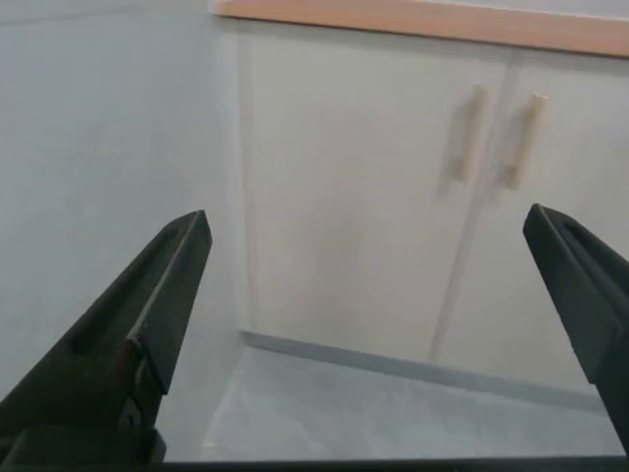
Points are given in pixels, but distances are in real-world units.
From pixel x=303, y=215, how far is pixel x=142, y=214? ~313 mm
How far is pixel x=554, y=91 to pixel x=340, y=116? ~321 mm
Between pixel x=305, y=60 and pixel x=303, y=215, which is further from where the shot was taken? Pixel x=303, y=215
What's the camera's distance to pixel x=535, y=196? ~674 mm
